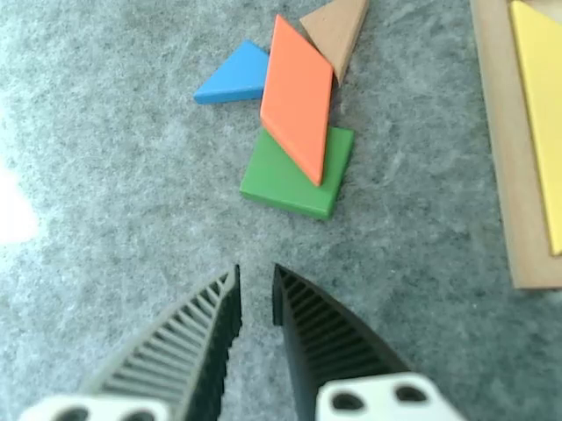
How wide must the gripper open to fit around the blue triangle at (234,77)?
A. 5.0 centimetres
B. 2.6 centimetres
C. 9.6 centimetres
B
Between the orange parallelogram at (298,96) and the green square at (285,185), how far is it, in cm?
3.2 centimetres
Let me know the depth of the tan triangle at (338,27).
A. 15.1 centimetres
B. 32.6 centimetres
A
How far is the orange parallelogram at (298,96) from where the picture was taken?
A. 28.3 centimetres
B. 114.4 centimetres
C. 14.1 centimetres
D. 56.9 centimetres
C
